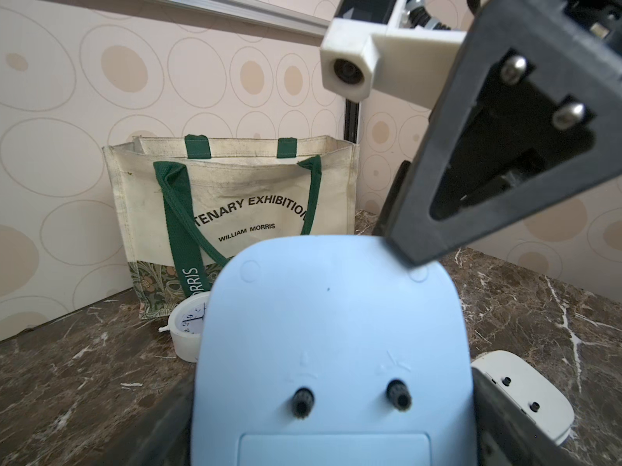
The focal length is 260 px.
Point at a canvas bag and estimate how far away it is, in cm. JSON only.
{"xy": [208, 196], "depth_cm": 31.5}
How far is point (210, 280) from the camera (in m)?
0.389
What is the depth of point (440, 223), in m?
0.082
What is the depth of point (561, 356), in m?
0.368
